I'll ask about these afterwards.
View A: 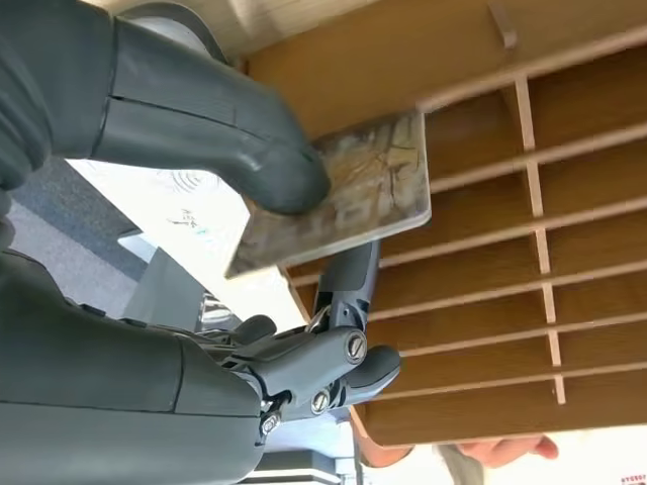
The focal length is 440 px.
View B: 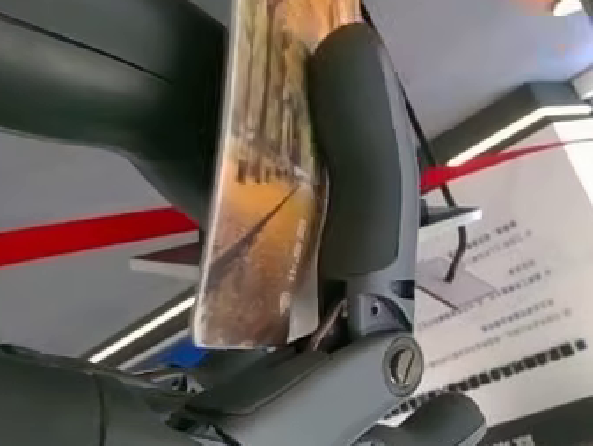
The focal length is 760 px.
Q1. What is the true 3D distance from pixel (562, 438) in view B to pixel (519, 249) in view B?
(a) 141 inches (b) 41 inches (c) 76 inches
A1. (b) 41 inches

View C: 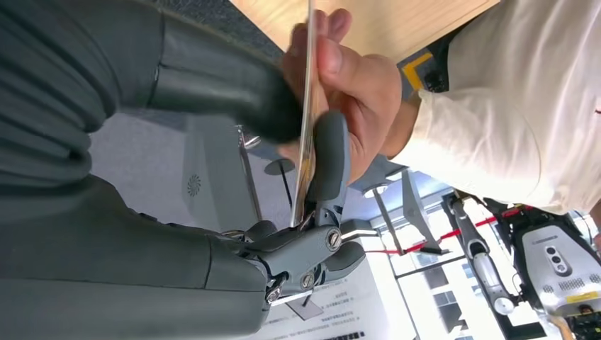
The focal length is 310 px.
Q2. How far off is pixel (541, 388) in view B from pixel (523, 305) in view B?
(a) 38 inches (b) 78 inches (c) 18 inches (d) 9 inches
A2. (c) 18 inches

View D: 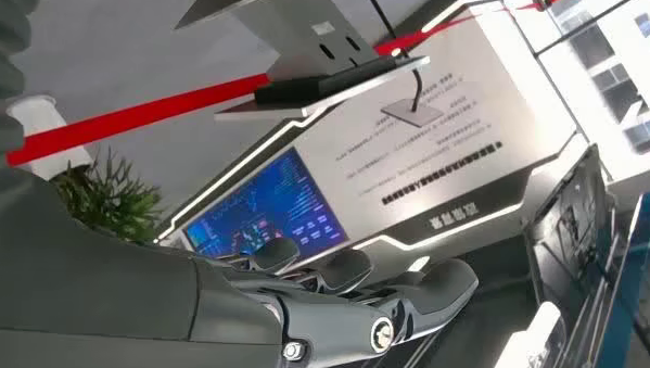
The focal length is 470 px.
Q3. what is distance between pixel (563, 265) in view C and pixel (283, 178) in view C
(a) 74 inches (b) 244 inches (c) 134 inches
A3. (a) 74 inches

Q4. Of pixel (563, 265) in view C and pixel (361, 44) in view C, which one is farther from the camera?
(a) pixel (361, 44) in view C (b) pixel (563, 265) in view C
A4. (b) pixel (563, 265) in view C

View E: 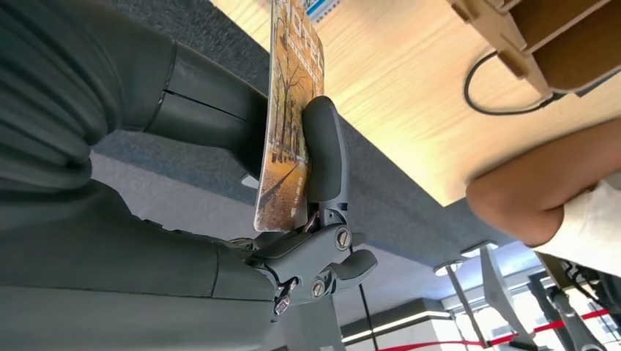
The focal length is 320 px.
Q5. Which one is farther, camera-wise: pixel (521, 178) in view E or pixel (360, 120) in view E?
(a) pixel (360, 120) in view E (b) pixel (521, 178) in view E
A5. (b) pixel (521, 178) in view E

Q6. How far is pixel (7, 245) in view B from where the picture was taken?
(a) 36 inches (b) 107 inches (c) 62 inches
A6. (a) 36 inches

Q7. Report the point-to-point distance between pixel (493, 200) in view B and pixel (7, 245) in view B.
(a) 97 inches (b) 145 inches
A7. (b) 145 inches

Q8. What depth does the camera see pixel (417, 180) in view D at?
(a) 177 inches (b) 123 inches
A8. (a) 177 inches

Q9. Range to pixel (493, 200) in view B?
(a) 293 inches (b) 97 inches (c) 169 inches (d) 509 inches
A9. (c) 169 inches

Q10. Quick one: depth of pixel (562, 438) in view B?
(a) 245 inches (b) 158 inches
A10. (b) 158 inches

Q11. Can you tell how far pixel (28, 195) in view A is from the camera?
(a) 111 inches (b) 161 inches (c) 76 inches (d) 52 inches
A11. (d) 52 inches

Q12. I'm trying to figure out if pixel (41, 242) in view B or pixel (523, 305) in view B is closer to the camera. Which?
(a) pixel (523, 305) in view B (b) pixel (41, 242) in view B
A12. (b) pixel (41, 242) in view B

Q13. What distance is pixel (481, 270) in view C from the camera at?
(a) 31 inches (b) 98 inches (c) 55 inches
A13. (c) 55 inches

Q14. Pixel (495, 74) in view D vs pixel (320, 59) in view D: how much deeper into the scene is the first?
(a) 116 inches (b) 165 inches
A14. (a) 116 inches

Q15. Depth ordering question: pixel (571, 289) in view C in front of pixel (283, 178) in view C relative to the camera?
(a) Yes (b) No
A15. (a) Yes

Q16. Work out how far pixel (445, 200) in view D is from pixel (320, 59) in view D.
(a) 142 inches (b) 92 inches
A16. (a) 142 inches

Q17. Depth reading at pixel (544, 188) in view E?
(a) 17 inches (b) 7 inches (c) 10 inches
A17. (a) 17 inches

